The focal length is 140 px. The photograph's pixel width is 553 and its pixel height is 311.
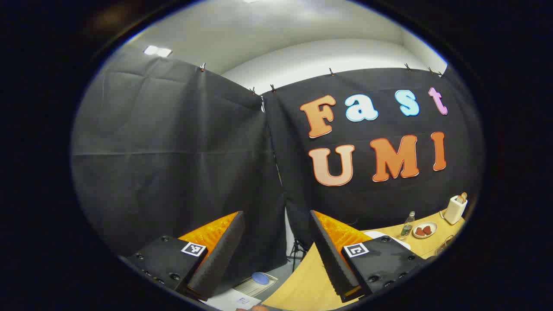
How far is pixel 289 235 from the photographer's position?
1.140 metres

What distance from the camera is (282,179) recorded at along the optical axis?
1.181m

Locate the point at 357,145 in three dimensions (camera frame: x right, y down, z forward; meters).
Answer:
(0.558, -0.092, 0.831)

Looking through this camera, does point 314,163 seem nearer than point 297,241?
Yes

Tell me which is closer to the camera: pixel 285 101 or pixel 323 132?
pixel 323 132

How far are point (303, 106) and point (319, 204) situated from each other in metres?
0.926

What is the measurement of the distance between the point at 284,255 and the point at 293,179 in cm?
84.1

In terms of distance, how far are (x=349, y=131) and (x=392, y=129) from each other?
1.100ft

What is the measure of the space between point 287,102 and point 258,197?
922 mm

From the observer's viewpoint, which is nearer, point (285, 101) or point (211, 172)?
point (211, 172)

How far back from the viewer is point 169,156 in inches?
18.09

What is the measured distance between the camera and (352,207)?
2.770 feet

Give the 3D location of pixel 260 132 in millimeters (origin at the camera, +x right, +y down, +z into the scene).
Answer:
(-127, -230, 1107)

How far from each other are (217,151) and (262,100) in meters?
0.855

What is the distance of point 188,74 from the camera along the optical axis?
1.783 ft

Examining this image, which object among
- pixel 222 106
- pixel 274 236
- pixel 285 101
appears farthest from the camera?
pixel 285 101

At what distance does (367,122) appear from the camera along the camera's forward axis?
778 mm

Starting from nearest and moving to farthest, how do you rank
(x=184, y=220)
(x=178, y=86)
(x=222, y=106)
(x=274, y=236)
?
(x=184, y=220) → (x=178, y=86) → (x=222, y=106) → (x=274, y=236)

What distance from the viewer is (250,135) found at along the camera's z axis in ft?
3.237

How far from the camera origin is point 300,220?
111.8 centimetres

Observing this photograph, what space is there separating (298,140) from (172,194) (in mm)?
981

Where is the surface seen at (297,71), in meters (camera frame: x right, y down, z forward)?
(0.237, -1.043, 1.212)

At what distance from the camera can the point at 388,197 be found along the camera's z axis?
0.681 meters
